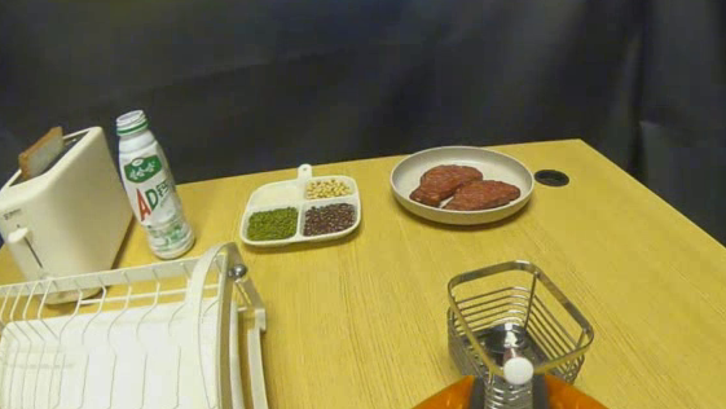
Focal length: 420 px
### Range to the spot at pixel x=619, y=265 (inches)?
15.3 in

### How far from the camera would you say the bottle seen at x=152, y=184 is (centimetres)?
44.6 cm

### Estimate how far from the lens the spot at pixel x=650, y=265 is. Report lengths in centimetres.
37.6 cm

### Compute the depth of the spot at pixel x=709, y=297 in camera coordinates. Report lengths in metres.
0.307 m

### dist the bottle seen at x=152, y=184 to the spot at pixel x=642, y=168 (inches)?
40.7 in

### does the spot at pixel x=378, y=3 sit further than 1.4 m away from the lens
no

